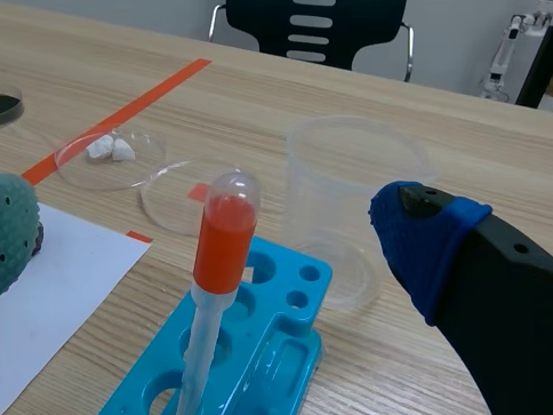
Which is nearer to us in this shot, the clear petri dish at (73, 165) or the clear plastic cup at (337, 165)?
the clear plastic cup
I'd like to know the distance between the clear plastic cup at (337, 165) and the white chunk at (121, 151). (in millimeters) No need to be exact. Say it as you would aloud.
one hundred ninety millimetres
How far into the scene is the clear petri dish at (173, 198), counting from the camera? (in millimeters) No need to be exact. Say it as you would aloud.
three hundred forty-three millimetres
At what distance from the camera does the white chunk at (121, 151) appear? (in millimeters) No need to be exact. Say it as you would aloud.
three hundred seventy-six millimetres
